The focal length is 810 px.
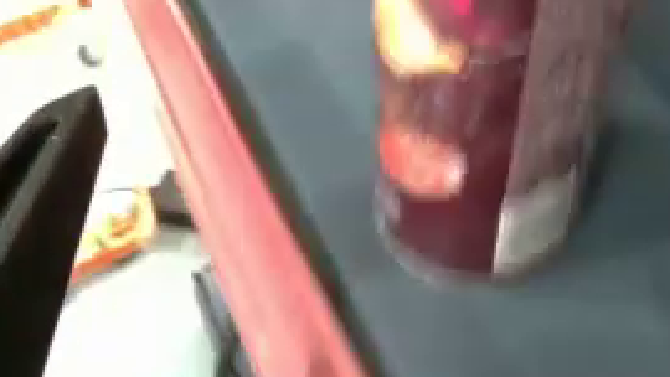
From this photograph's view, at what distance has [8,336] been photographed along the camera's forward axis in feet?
0.306

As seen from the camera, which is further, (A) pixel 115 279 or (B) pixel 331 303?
(A) pixel 115 279

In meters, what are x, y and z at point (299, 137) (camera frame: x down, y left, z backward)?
(-0.020, 0.014, -0.310)

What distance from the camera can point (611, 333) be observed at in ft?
0.846

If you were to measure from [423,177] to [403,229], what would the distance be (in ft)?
0.114

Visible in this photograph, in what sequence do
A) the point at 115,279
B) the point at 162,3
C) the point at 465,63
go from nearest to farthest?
the point at 465,63 < the point at 162,3 < the point at 115,279

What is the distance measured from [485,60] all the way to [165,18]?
0.660 feet

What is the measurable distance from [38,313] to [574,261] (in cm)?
20.8

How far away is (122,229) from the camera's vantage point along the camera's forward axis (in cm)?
126.5

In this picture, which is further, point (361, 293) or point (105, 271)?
point (105, 271)

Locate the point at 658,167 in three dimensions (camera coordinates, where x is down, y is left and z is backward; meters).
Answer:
(-0.008, -0.118, -0.294)

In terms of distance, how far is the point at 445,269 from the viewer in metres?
0.269

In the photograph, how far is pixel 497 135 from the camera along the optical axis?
0.696 feet

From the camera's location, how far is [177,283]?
1239mm

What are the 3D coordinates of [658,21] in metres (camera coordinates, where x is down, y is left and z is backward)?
(-0.071, -0.137, -0.337)

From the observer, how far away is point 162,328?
3.956 ft

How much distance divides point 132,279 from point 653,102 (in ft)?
3.429

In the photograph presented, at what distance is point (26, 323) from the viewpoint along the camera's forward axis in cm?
9.8

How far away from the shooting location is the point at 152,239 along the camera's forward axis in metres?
1.286

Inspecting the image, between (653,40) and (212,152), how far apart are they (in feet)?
0.612

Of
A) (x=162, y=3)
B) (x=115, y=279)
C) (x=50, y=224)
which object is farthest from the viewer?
(x=115, y=279)

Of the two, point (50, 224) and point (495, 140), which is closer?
point (50, 224)

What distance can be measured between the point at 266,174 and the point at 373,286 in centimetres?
6.2
